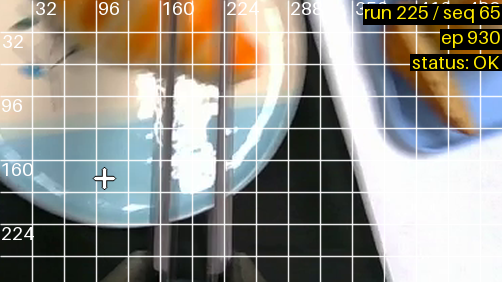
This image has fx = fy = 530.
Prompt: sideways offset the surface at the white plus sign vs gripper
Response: Left 5.8 cm

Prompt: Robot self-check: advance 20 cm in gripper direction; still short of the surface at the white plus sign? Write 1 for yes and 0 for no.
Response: 0

